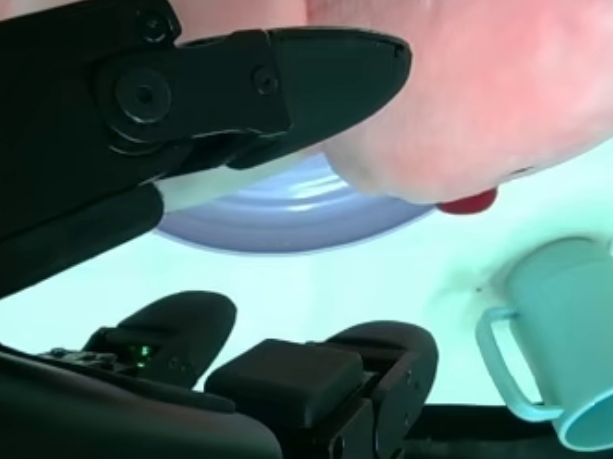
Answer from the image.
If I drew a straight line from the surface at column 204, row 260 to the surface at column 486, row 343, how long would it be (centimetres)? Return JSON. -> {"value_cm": 15.0}
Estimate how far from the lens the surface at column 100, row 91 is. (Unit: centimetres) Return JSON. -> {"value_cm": 8.5}
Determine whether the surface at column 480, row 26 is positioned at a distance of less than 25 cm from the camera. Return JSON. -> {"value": true}
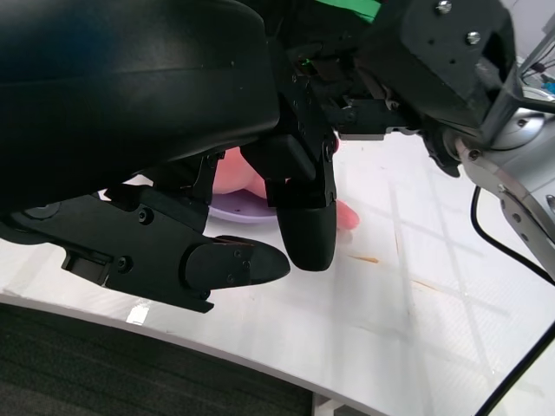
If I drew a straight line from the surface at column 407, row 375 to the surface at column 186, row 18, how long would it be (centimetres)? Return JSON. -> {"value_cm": 35.2}
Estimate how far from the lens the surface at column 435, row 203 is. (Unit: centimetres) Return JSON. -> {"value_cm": 56.2}
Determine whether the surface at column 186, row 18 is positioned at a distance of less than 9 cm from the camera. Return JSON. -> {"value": true}
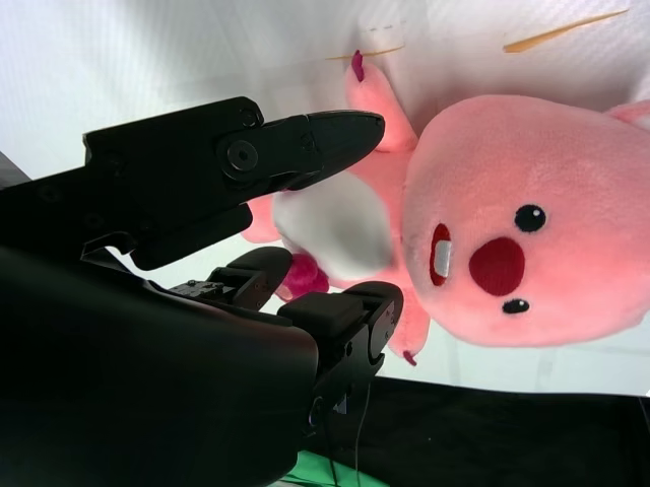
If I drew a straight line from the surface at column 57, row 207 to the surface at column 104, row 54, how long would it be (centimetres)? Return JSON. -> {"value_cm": 20.7}
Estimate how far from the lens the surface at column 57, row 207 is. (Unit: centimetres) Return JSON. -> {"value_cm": 6.7}
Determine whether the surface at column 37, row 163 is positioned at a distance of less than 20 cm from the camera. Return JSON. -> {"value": false}
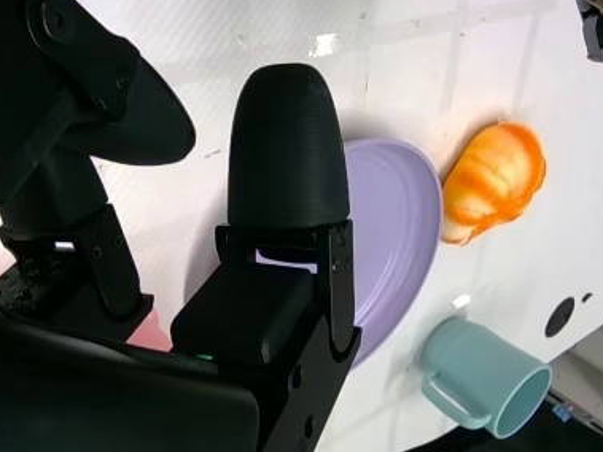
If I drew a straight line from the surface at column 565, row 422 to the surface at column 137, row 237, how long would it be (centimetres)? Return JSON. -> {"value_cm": 97.5}
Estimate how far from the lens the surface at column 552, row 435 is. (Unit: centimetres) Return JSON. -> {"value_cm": 105.2}
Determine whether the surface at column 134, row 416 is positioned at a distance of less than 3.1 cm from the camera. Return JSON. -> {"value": false}
